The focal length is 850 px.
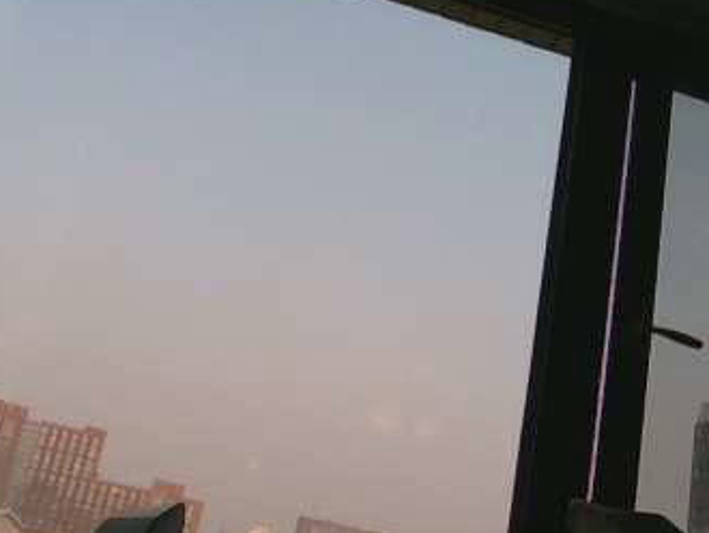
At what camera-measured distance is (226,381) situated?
53.67 inches

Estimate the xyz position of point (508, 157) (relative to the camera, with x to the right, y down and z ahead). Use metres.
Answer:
(0.292, -0.204, 1.637)

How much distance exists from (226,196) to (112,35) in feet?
1.198

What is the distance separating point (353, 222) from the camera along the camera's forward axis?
1.515m

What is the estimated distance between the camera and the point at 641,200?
1642 mm

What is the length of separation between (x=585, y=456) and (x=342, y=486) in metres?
0.437

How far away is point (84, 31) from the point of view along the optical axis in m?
1.521

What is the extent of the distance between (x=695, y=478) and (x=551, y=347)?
1.155 ft

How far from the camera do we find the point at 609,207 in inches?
64.16

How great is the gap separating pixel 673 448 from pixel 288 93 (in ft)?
3.117

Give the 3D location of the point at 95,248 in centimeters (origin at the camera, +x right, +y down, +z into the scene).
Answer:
(-42.8, -2.9, 138.8)

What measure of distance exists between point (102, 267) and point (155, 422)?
271 mm

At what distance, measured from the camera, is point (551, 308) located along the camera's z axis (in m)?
1.541

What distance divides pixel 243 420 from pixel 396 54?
0.769 m

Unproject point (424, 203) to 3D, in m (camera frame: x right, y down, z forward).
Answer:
(0.127, -0.113, 1.562)

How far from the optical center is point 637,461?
4.843ft

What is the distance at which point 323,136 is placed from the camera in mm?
1561

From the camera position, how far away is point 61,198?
4.604ft
